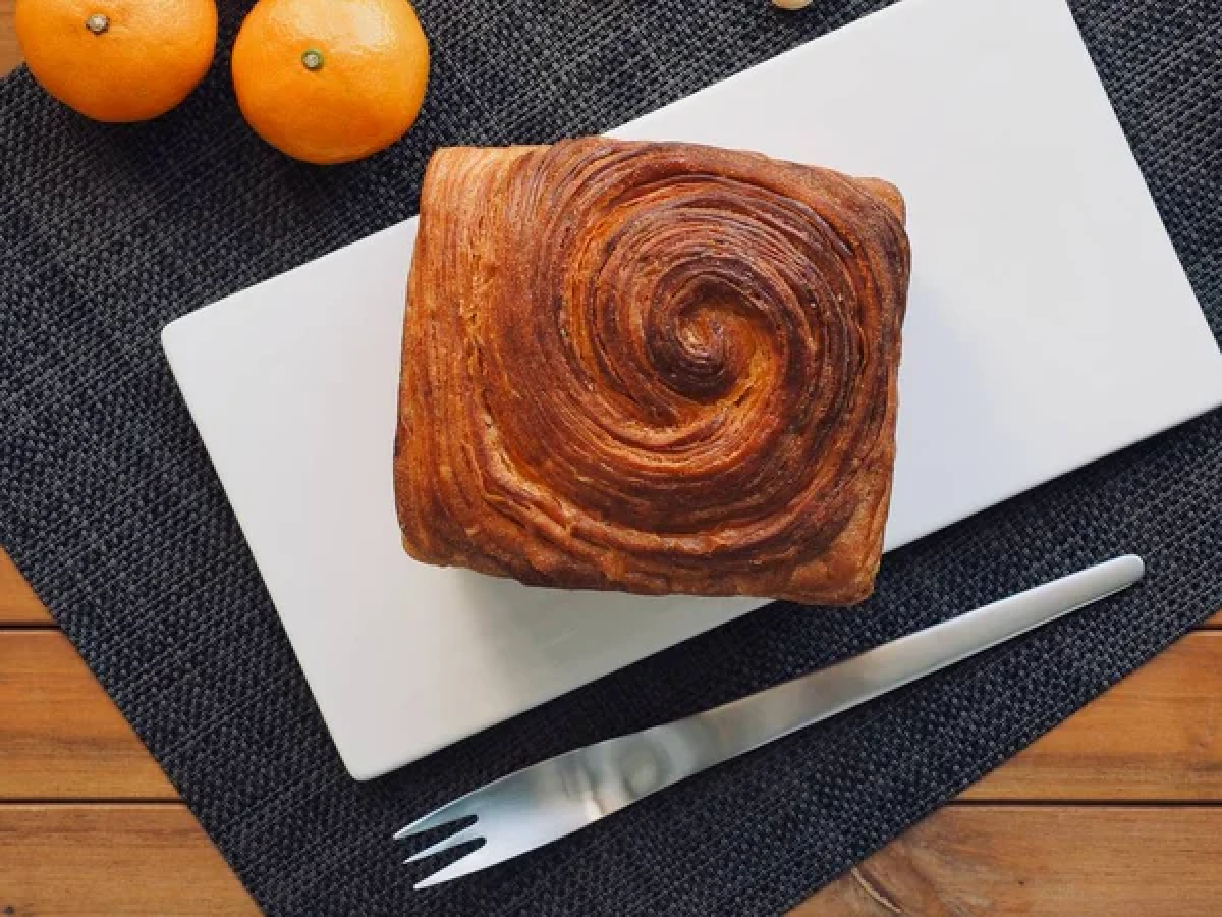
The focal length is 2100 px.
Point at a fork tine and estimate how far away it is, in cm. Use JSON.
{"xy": [465, 865], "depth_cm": 49.5}
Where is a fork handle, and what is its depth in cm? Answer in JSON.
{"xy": [882, 669], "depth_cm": 50.2}
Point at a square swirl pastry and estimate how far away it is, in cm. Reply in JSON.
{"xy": [652, 369], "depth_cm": 42.6}
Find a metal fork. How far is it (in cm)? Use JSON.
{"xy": [732, 726], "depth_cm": 50.2}
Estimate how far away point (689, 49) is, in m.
0.514
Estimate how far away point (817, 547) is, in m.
0.440
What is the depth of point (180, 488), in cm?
50.9
